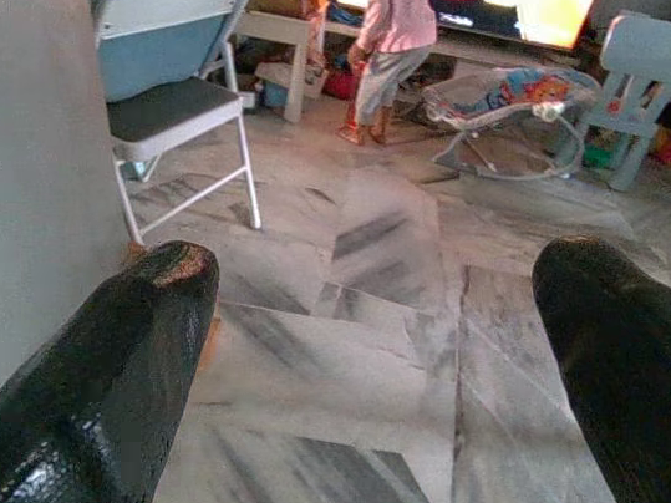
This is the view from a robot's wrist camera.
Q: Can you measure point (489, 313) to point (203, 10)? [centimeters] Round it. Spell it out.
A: Ninety-seven centimetres.
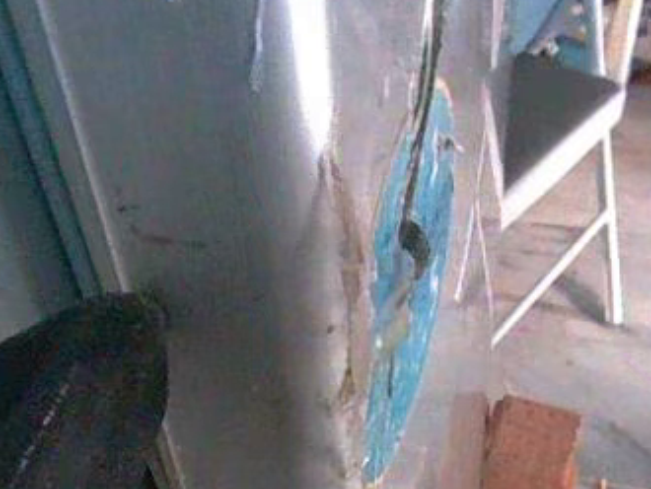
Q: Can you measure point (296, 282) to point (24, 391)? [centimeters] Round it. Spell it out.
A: Three centimetres.
